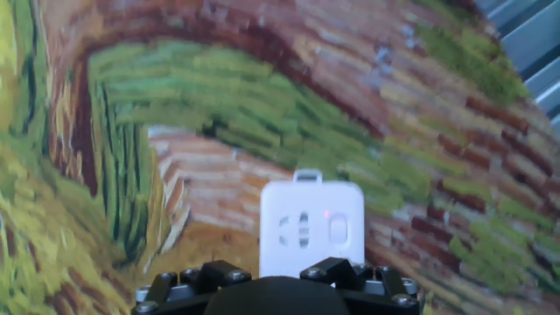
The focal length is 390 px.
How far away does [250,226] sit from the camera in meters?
0.287

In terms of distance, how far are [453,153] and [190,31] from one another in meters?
0.219

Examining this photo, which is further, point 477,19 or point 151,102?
point 477,19

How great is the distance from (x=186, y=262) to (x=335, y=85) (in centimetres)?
16.9

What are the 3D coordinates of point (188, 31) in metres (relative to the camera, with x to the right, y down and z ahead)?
(-0.069, -0.090, 0.292)

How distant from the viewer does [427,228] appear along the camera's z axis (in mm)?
299

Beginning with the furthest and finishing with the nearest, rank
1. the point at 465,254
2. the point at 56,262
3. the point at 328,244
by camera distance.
the point at 465,254 > the point at 56,262 > the point at 328,244

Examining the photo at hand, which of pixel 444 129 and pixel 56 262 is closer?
pixel 56 262

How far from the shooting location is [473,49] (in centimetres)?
31.0

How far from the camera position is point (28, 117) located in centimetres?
27.8

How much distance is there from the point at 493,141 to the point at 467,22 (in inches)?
3.75

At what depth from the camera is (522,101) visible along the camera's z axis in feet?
1.022

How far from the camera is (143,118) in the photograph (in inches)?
11.22

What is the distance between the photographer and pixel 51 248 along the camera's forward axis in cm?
27.4

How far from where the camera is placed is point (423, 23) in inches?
12.12

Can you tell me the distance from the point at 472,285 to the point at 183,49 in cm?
27.8

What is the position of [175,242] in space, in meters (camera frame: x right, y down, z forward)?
(-0.076, 0.063, 0.282)

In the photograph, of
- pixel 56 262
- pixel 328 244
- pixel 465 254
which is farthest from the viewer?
pixel 465 254

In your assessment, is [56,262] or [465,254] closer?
[56,262]

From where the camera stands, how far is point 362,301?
120mm

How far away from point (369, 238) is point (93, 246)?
19.7 centimetres

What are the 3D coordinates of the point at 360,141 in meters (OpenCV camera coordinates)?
(0.059, -0.010, 0.298)

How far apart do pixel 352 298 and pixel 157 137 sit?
0.206 metres
